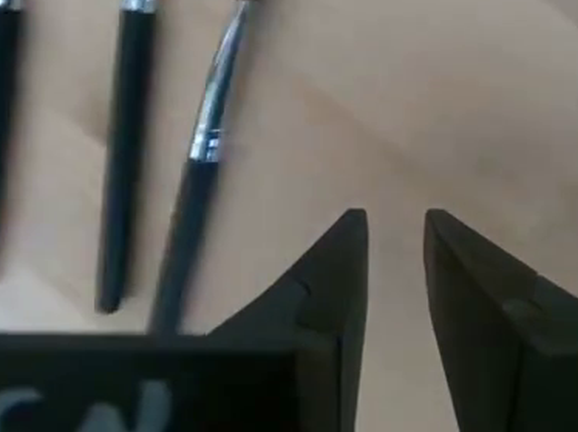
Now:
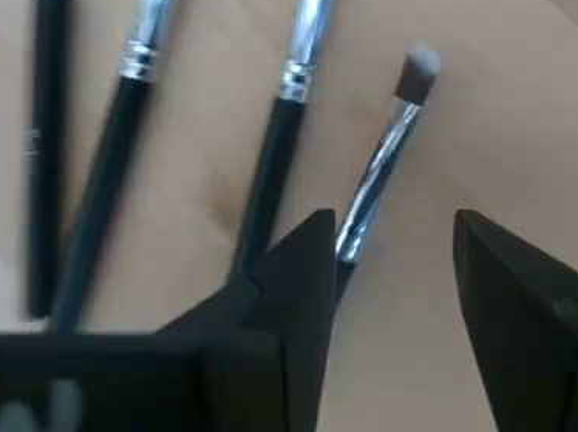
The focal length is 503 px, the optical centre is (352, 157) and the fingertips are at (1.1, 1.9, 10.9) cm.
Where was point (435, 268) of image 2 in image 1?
[307, 170]
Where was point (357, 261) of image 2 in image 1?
[217, 161]
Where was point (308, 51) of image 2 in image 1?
out of view
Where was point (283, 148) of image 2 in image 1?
[140, 58]
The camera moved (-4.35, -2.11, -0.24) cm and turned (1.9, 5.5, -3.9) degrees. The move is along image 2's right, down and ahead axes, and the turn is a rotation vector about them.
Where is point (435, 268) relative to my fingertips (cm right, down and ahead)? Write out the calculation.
Same point in image 1: (307, 170)
Lens distortion: small
Without the rotation = (307, 170) rotated by (-1.9, -5.5, 3.9) degrees = (256, 182)
Shift in x = 256 − 435 = -179 px
Pixels from centre = 256 − 352 = -96 px
Depth = (focal length × move right − pixels from centre × move ahead) / shift = (503 × (-4.35) − (-96) × (-0.24)) / (-179) = (-2188.05 − 23.04) / (-179) = -2211.09 / (-179) = 12.4 cm
Right of the camera = (x − centre x) × depth / focal length = (435 − 352) × 12.4 / 503 = 2.0 cm
Down from the camera = (y − centre y) × depth / focal length = (268 − 157) × 12.4 / 503 = 2.7 cm
Offset = (right, down, depth) − fingertips = (2.0, 2.7, 12.4) − (1.1, 1.9, 10.9) = (0.9, 0.8, 1.5) cm
Would closing now pinch that exact spot? maybe
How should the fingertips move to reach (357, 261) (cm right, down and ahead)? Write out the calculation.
Same point in image 1: (217, 161)
Lens distortion: small
Without the rotation = (217, 161) rotated by (-1.9, -5.5, 3.9) degrees = (163, 167)
Shift in x = 163 − 357 = -194 px
Pixels from centre = 163 − 352 = -189 px
Depth = (focal length × move right − pixels from centre × move ahead) / shift = (503 × (-4.35) − (-189) × (-0.24)) / (-194) = (-2188.05 − 45.36) / (-194) = -2233.41 / (-194) = 11.5 cm
Right of the camera = (x − centre x) × depth / focal length = (357 − 352) × 11.5 / 503 = 0.1 cm
Down from the camera = (y − centre y) × depth / focal length = (261 − 157) × 11.5 / 503 = 2.4 cm
Offset = (right, down, depth) − fingertips = (0.1, 2.4, 11.5) − (1.1, 1.9, 10.9) = (-1.0, 0.5, 0.6) cm
Would closing now pinch that exact spot? yes
